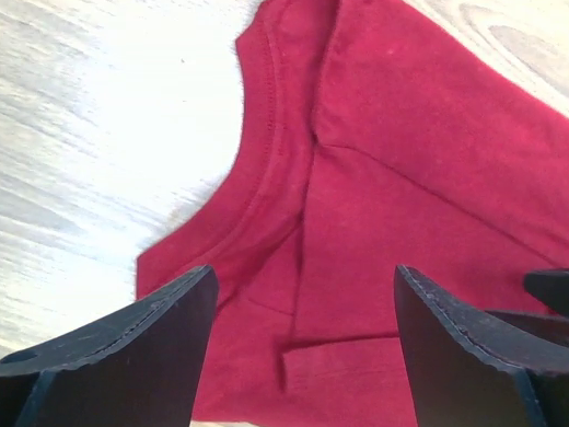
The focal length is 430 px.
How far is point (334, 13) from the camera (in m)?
0.238
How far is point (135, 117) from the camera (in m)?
0.226
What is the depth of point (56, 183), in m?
0.221
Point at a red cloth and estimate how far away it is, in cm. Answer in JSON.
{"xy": [390, 151], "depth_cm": 25.3}
